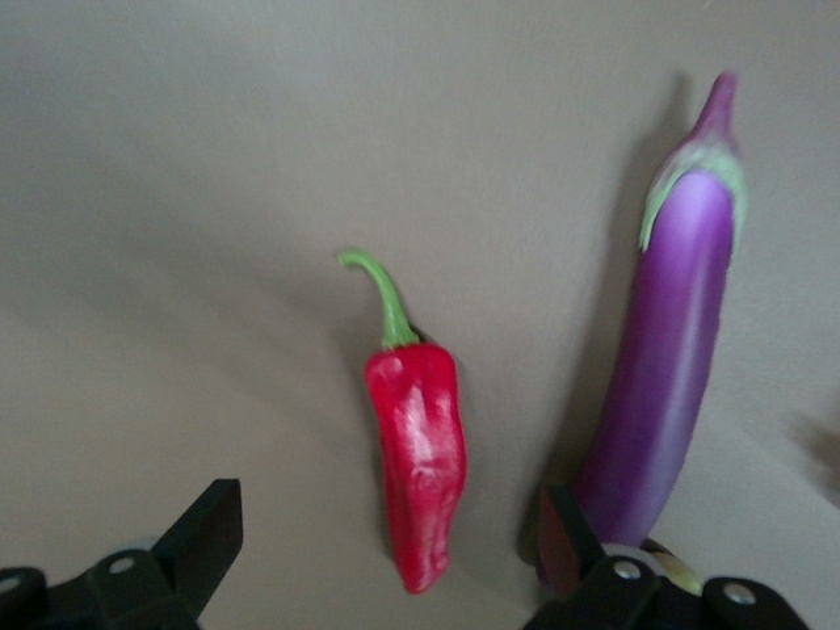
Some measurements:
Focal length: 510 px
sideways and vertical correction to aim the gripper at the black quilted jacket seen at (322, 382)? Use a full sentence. There isn't a black quilted jacket in this view.
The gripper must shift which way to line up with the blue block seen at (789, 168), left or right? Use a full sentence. I can't spot any blue block.
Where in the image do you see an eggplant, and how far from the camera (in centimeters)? (663, 381), 22.2 centimeters
